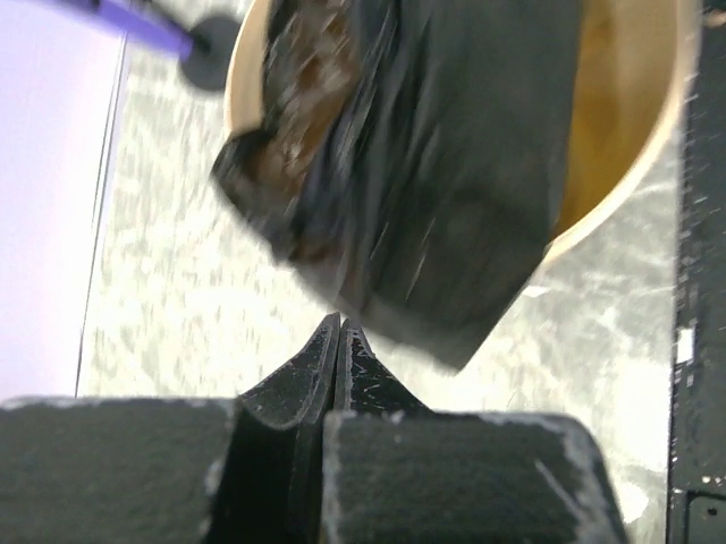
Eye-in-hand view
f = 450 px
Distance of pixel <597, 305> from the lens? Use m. 0.400 metres
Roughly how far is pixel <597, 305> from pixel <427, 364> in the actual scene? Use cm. 16.8 centimetres
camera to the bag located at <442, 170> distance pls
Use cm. 16.8 centimetres
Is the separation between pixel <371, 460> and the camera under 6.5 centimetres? yes
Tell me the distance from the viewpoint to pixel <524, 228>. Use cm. 16.7 centimetres
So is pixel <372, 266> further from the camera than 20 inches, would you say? no
